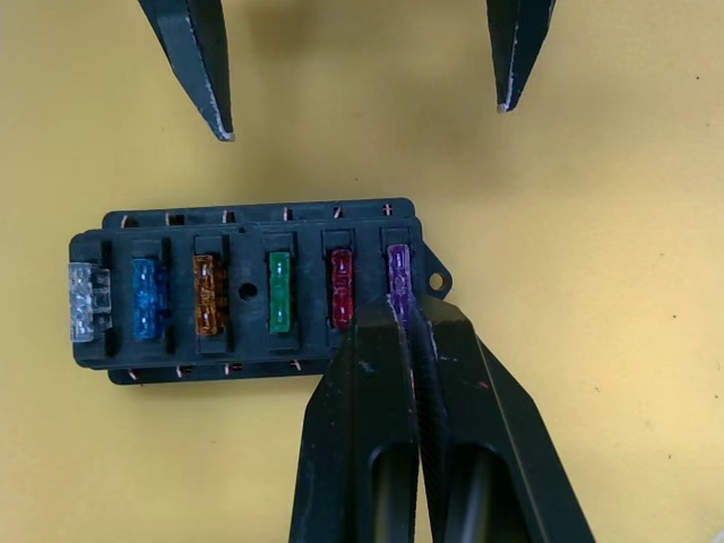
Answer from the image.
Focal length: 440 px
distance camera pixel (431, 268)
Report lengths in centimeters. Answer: 13.6cm
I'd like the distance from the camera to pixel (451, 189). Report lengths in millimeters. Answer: 144mm
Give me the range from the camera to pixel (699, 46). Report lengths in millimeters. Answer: 150mm
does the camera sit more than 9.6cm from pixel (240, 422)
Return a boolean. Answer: true
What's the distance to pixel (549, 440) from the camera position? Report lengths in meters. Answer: 0.062m
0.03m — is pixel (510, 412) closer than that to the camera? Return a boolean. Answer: false
